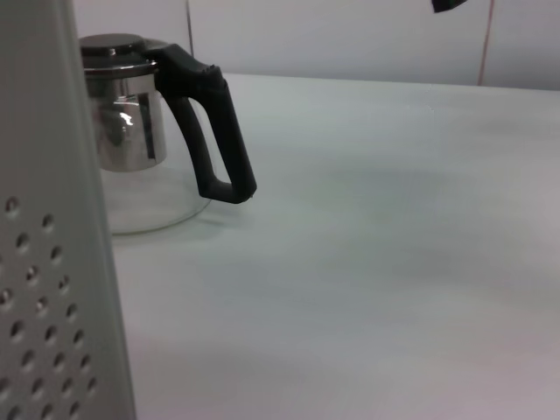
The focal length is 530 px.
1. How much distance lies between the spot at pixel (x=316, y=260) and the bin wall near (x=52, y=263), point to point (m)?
0.213m.
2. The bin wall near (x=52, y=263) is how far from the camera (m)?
0.148m.
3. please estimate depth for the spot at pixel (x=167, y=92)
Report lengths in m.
0.341m.
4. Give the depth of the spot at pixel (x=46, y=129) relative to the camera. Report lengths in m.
0.139m.
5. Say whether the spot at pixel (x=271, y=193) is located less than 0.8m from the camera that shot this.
Yep.
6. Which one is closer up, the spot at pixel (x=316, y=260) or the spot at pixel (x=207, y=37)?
The spot at pixel (x=316, y=260).
